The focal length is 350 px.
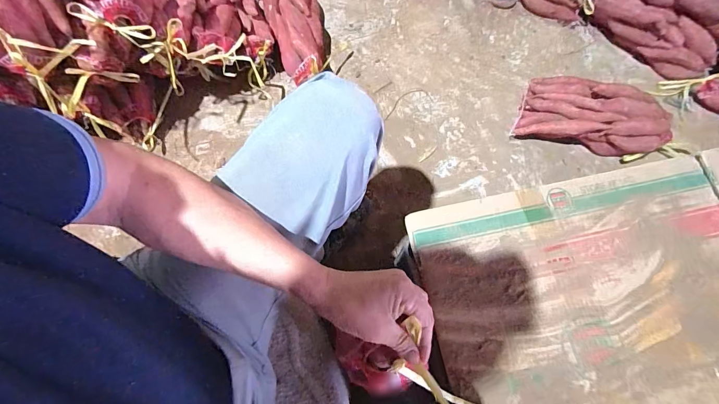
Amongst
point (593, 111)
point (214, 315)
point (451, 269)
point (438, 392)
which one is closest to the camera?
point (438, 392)

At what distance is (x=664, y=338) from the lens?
466 mm

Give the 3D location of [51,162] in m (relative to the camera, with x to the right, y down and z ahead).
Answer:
(-0.238, -0.031, 0.270)

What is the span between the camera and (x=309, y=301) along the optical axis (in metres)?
0.341

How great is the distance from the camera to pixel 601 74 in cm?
99.5

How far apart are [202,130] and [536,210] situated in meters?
0.817

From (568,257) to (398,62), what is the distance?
717 millimetres

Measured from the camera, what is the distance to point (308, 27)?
35.60 inches

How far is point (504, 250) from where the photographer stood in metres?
0.498

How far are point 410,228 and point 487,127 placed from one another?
554 mm

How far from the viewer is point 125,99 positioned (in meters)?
0.868

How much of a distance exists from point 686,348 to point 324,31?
102.7 centimetres

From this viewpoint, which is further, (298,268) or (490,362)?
(490,362)

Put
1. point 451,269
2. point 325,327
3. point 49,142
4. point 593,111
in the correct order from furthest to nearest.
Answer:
point 593,111 → point 325,327 → point 451,269 → point 49,142

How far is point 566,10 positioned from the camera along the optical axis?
1.024 metres

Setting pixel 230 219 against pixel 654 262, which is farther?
pixel 654 262

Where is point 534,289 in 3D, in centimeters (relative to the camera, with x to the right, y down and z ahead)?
(24.2, 12.1, 48.2)

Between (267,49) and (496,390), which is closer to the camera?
(496,390)

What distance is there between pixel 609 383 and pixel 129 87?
1114 millimetres

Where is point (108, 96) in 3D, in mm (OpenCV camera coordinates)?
(-615, -258, 852)

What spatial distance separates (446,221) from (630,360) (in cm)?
29.5

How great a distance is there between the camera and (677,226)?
20.21 inches

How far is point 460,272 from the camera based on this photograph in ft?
1.597
